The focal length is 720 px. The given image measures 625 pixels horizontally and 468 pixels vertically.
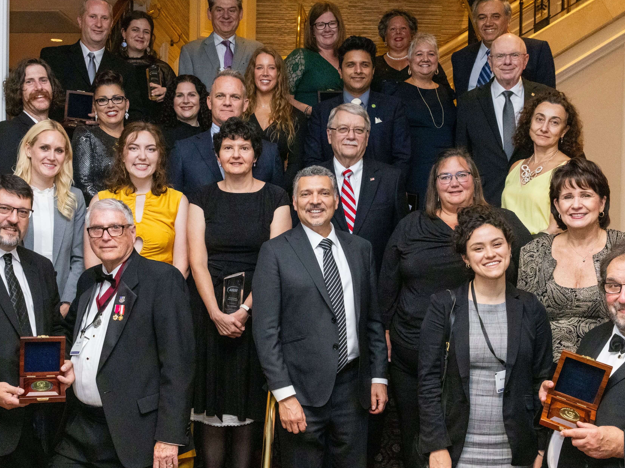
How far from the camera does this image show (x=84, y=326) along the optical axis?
3011 millimetres

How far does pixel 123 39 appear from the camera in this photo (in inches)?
204

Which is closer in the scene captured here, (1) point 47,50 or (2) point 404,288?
(2) point 404,288

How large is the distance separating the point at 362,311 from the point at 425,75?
216 cm

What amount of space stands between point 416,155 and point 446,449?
7.48ft

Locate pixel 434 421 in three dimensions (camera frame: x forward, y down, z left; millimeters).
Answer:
(2794, 733, -475)

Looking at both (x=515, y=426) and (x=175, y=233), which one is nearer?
(x=515, y=426)

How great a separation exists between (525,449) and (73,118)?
2.94 metres

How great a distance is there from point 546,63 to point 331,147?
1.66 metres

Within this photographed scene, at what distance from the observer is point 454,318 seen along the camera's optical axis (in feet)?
9.34

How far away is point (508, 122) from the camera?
4311 millimetres

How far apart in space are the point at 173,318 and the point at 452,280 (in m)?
1.26

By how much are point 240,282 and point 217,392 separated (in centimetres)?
54

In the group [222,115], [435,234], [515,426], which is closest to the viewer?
[515,426]

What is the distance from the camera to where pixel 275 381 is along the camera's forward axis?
2.98 m

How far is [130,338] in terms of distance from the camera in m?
2.94

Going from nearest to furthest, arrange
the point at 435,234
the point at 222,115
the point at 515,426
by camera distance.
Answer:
the point at 515,426 → the point at 435,234 → the point at 222,115

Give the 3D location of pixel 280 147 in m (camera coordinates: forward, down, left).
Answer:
(4.30, -0.52, 0.19)

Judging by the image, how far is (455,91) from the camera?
17.4 feet

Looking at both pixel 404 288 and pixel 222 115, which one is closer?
pixel 404 288

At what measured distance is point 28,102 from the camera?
3.94 meters

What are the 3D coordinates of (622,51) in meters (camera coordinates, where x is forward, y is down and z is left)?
(6.30, -1.60, -2.72)

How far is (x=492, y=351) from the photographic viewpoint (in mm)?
2779
